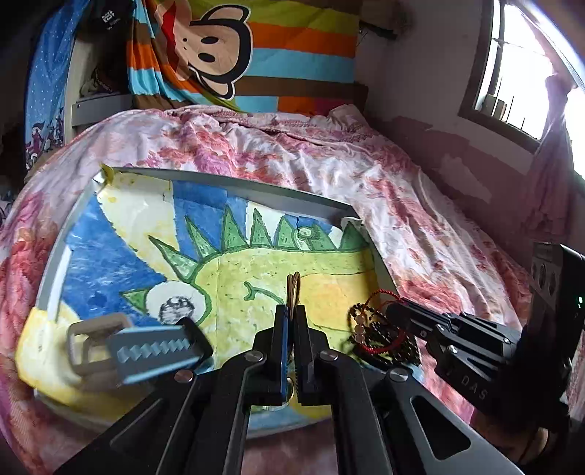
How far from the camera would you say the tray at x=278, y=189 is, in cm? ~28.2 cm
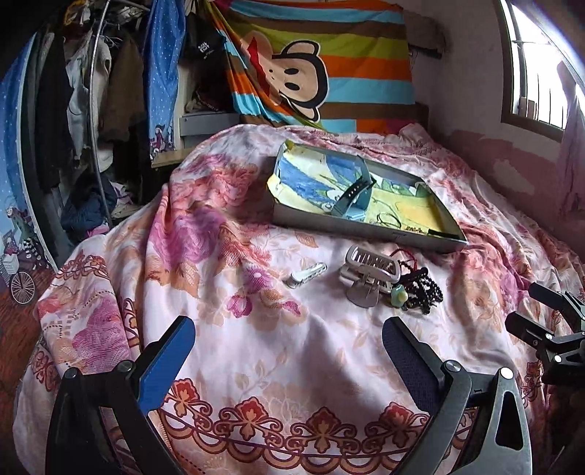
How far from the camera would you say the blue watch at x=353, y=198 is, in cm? ~29.6 cm
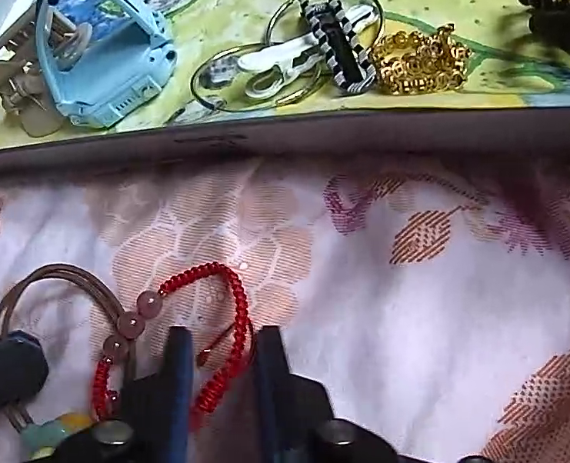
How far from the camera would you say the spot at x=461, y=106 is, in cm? ~9.7 cm
